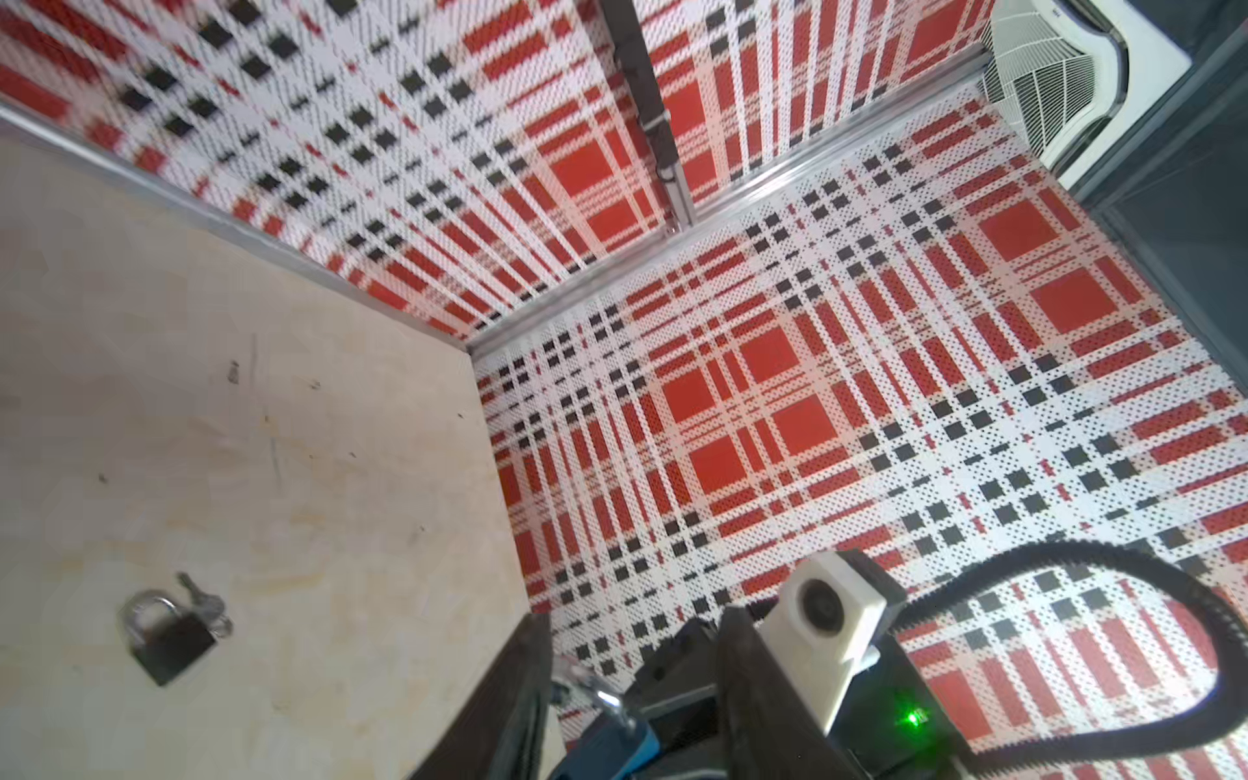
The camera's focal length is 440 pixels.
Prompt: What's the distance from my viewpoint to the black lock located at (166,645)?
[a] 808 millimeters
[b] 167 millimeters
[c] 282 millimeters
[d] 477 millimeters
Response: [c] 282 millimeters

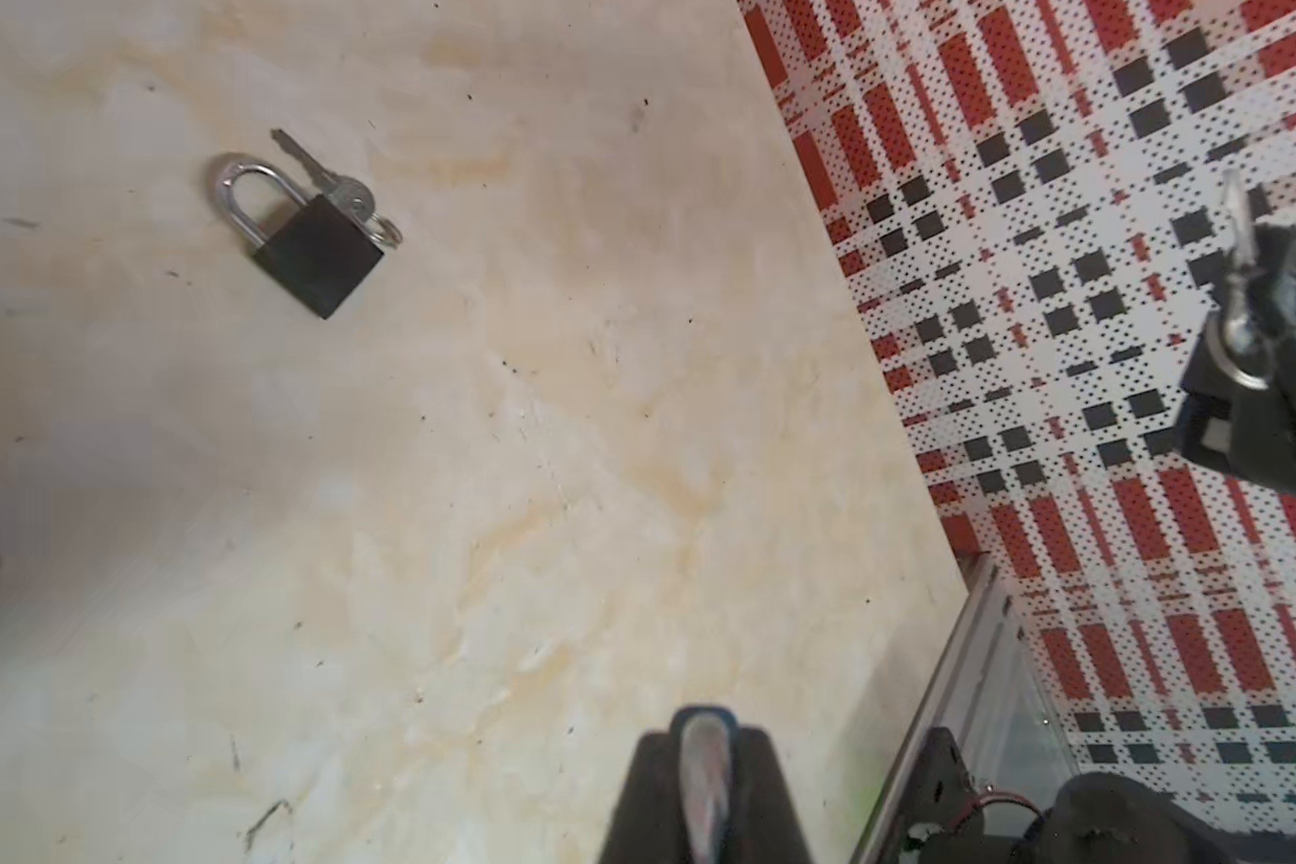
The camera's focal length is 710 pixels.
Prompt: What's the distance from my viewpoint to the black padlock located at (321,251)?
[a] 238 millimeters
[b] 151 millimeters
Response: [a] 238 millimeters

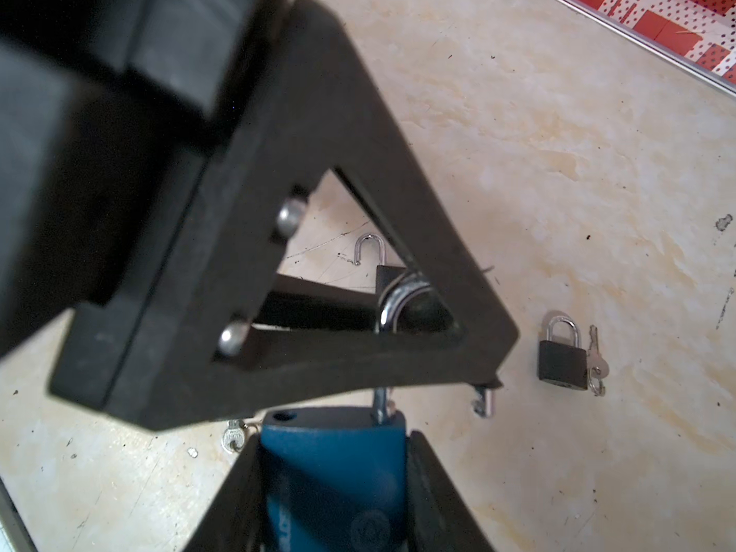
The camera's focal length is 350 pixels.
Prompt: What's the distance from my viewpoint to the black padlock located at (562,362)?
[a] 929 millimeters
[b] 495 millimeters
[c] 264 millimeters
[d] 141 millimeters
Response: [c] 264 millimeters

